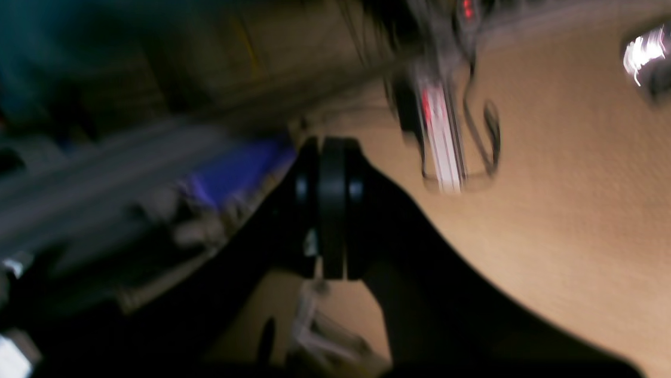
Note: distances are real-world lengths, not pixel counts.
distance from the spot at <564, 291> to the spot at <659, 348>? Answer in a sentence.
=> The distance separating the spot at <564, 291> and the spot at <659, 348> is roughly 200 mm.
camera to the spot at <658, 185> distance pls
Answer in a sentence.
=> The estimated depth of the spot at <658, 185> from the camera is 556 mm.
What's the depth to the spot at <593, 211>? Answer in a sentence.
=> Along the camera's viewing axis, the spot at <593, 211> is 636 mm out.
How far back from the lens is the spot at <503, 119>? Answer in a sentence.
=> From the lens, the spot at <503, 119> is about 656 mm away.
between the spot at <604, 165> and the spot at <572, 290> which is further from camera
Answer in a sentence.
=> Comparing how far the spot at <604, 165> and the spot at <572, 290> are from the camera, the farther is the spot at <572, 290>.
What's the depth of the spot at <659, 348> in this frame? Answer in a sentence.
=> The estimated depth of the spot at <659, 348> from the camera is 677 mm.
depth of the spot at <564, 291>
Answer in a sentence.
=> Relative to the camera, the spot at <564, 291> sits at a depth of 744 mm.
